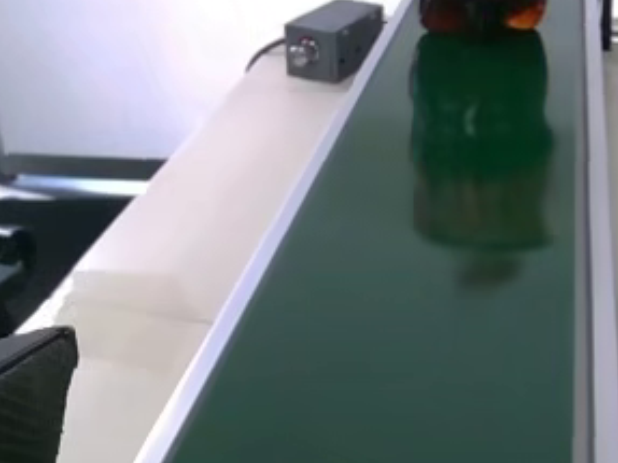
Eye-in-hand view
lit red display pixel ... not in the image
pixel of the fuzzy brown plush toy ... not in view
the belt at 459,461 z-depth (inches) ... 6.5
which farther point 188,158 vs point 229,306 ... point 188,158
